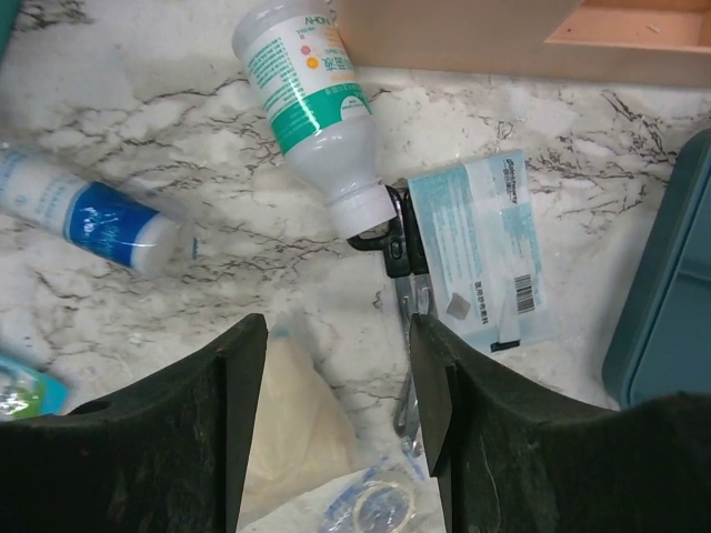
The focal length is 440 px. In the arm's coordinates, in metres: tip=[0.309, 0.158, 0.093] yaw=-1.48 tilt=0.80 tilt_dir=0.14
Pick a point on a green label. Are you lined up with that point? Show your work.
Green label: pixel (334, 104)
Going straight down, the gripper lands at: (349, 291)
Offset right in the image ≈ -0.003 m
Offset up in the image ≈ 0.082 m
Image right, in the arm's axes = (cos(yaw), sin(yaw)) = (cos(-1.48), sin(-1.48)) = (0.091, -0.996)
Image up, in the arm's axes = (-sin(yaw), cos(yaw)) = (0.996, 0.091)
Move = offset right × image right + offset up × image up = -0.003 × (0.091, -0.996) + 0.082 × (0.996, 0.091) = (0.081, 0.010) m
Goal = tip + move = (0.309, 0.158) + (0.081, 0.010) = (0.390, 0.168) m
Length of the move = √(0.081² + 0.010²) = 0.082 m
Lined up (within 0.02 m)? 0.082 ≥ 0.02, so no
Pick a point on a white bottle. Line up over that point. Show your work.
White bottle: pixel (287, 43)
Going straight down, the gripper lands at: (349, 291)
Offset right in the image ≈ -0.022 m
Offset up in the image ≈ 0.104 m
Image right, in the arm's axes = (cos(yaw), sin(yaw)) = (cos(-1.48), sin(-1.48)) = (0.091, -0.996)
Image up, in the arm's axes = (-sin(yaw), cos(yaw)) = (0.996, 0.091)
Move = offset right × image right + offset up × image up = -0.022 × (0.091, -0.996) + 0.104 × (0.996, 0.091) = (0.102, 0.031) m
Goal = tip + move = (0.309, 0.158) + (0.102, 0.031) = (0.411, 0.189) m
Length of the move = √(0.102² + 0.031²) = 0.107 m
Lined up to begin with (within 0.02 m)? 0.107 ≥ 0.02, so no
